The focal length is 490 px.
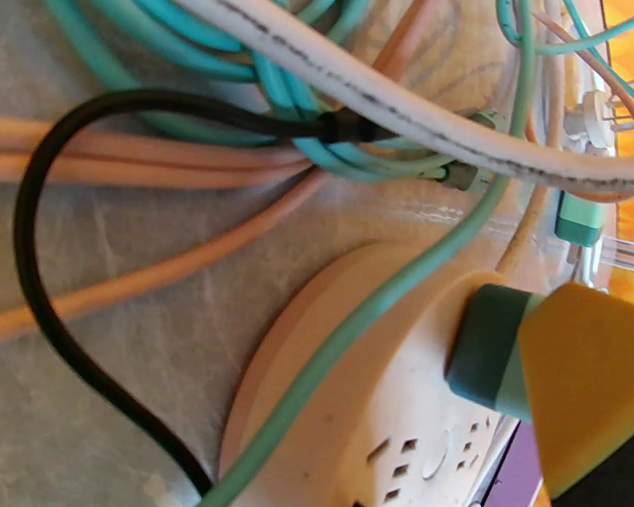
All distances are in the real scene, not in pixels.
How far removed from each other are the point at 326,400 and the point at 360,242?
46mm

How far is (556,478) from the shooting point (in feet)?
0.204

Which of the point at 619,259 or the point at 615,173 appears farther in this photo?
the point at 619,259

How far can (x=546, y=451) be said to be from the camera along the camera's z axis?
0.220 feet

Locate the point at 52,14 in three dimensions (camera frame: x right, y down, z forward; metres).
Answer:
(-0.037, -0.033, 0.053)

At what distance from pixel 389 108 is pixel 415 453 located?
7.4cm

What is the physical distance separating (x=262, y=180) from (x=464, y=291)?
0.159 feet

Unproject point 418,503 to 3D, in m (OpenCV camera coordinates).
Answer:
(0.024, 0.063, 0.110)

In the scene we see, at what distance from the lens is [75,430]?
6.9 centimetres

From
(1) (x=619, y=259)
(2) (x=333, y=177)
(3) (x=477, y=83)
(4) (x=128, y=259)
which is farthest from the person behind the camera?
(1) (x=619, y=259)

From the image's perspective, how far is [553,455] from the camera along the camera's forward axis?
2.57 inches

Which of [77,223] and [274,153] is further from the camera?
[274,153]

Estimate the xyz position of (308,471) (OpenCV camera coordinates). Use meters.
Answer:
(-0.002, 0.039, 0.083)

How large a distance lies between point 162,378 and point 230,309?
1.9 cm

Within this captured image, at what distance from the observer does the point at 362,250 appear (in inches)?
4.61

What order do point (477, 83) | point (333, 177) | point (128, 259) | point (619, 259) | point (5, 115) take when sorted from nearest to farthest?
point (5, 115) < point (128, 259) < point (333, 177) < point (477, 83) < point (619, 259)

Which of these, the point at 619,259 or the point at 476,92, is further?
the point at 619,259

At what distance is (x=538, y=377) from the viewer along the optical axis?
0.077m

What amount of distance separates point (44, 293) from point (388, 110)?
0.172 ft

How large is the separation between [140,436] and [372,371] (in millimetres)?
44

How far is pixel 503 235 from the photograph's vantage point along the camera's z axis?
20.2 centimetres

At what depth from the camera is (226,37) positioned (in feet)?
0.222

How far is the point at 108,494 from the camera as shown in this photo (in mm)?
75
